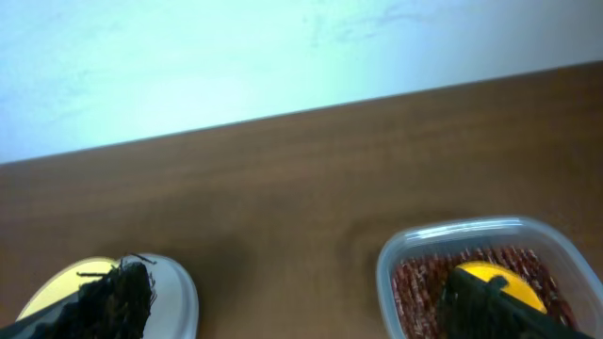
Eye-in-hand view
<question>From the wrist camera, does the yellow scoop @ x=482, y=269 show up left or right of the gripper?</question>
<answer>Right, I think.</answer>
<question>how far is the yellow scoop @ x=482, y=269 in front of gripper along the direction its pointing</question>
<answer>0.134 meters more.</answer>
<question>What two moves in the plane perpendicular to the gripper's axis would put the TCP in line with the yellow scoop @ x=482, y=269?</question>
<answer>You'd move 0.160 meters right and 0.119 meters down.</answer>
